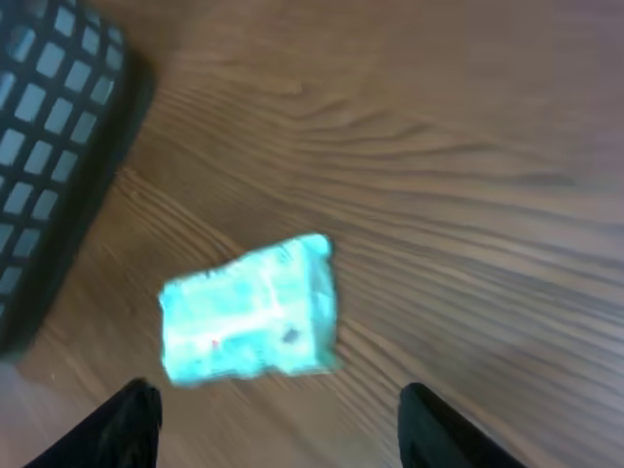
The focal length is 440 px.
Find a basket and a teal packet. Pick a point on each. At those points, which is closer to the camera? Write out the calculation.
Basket: pixel (4, 82), depth: about 29.7 cm
Teal packet: pixel (248, 309), depth: about 26.4 cm
Comparison: 26.4 < 29.7
Closer: teal packet
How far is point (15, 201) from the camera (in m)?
0.341
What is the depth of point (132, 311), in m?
0.357
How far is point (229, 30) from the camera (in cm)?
36.8
